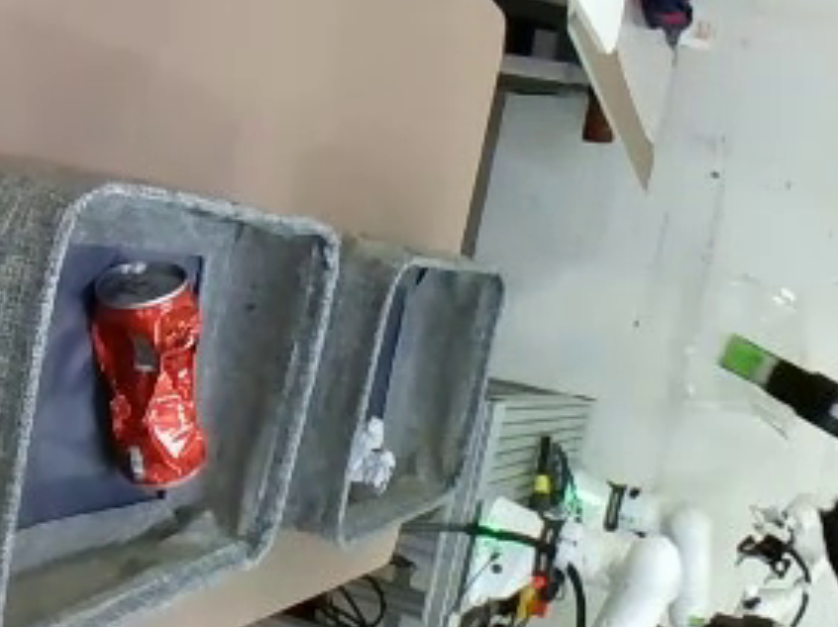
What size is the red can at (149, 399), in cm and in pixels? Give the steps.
True size: about 12.8 cm
Edges: (143, 262), (154, 484)
Size in pixels = sqrt((154 - 143)^2 + (484 - 262)^2) = 222 px
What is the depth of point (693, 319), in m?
3.534
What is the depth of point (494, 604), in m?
2.246
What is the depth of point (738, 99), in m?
3.438
